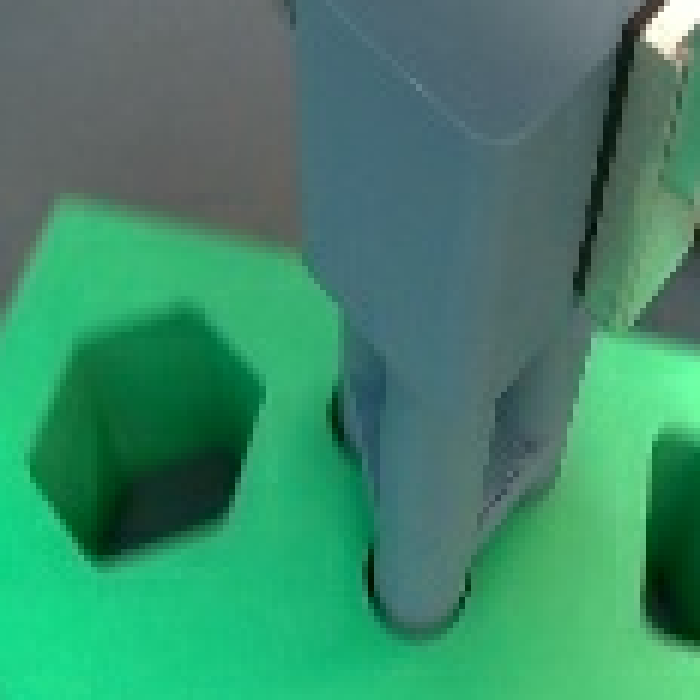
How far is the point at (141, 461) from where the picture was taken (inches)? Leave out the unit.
10.5
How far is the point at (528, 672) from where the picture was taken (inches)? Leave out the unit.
7.5
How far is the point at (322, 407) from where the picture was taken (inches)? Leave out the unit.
8.8
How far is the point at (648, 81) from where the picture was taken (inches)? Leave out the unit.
4.5
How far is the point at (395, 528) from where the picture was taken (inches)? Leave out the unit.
6.9
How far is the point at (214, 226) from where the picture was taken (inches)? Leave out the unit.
12.2
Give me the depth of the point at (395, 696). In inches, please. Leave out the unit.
7.5
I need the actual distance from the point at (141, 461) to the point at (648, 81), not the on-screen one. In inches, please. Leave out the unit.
7.3
